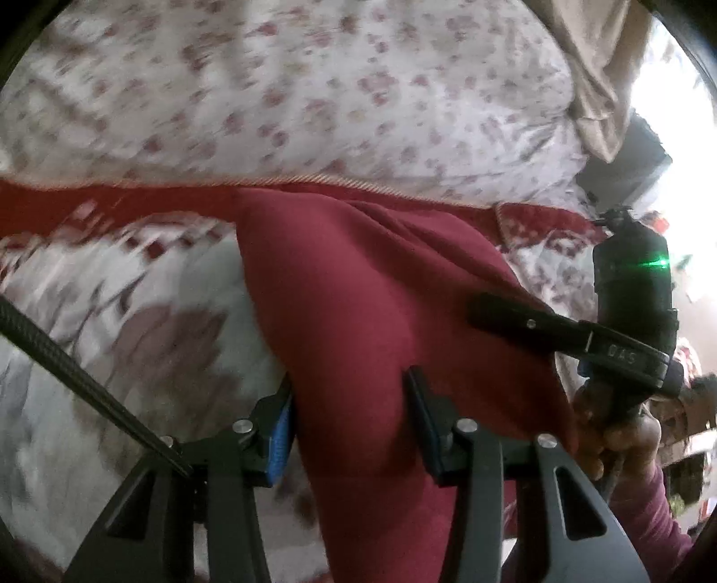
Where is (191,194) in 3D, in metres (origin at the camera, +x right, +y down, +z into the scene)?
(-0.197, -0.127, 0.271)

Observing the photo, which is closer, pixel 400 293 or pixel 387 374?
pixel 387 374

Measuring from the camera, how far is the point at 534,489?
0.049 meters

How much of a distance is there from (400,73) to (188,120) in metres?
0.312

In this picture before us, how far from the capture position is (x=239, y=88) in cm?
24.2

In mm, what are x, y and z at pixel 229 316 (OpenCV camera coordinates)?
(-95, 12, 192)

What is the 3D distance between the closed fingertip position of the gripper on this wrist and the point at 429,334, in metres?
0.042

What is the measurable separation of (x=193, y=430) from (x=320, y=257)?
0.435 ft

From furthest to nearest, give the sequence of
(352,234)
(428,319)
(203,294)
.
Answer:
(203,294)
(352,234)
(428,319)

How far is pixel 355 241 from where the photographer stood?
0.157m

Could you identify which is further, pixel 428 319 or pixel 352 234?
pixel 352 234

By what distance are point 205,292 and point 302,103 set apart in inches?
10.52

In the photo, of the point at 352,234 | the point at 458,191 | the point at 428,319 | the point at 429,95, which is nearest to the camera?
the point at 428,319

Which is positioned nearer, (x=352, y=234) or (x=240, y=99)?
(x=352, y=234)

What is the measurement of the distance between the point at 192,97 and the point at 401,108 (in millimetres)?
295

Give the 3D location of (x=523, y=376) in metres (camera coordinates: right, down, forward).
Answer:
(0.094, 0.042, 0.130)

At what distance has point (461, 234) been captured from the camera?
0.196 metres

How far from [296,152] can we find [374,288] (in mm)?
284

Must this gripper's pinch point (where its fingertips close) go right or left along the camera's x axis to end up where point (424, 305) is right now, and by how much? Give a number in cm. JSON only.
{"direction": "right", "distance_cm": 3.7}

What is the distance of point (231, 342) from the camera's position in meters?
0.181

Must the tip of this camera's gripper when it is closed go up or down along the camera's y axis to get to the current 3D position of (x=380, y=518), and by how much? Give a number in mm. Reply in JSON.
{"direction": "down", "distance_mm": 45}

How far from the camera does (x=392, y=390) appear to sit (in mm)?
102

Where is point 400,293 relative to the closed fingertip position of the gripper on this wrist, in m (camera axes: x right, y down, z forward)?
(0.024, -0.038, 0.013)

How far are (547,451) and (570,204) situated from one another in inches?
31.69

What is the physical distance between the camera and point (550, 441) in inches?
2.40

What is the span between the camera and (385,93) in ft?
1.043

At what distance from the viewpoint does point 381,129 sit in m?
0.341
